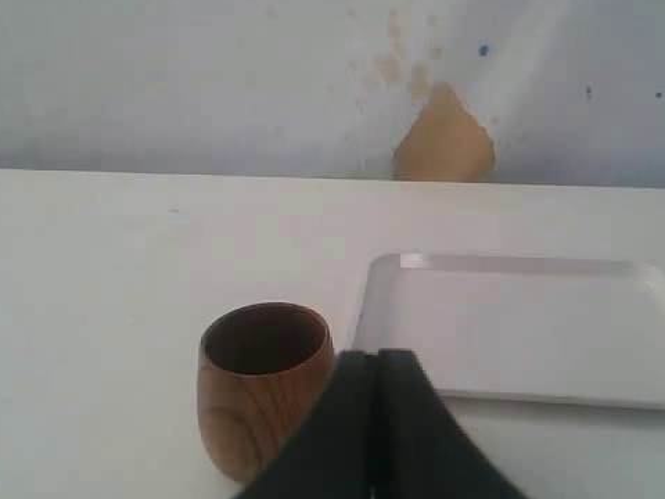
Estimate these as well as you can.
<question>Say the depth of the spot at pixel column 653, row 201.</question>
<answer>roughly 67.9 cm</answer>
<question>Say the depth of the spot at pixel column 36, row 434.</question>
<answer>roughly 41.1 cm</answer>
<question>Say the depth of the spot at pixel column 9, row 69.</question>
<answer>roughly 77.4 cm</answer>
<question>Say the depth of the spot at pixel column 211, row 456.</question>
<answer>roughly 36.0 cm</answer>
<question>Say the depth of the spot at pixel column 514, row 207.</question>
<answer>roughly 67.4 cm</answer>
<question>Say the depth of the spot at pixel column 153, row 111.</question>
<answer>roughly 77.4 cm</answer>
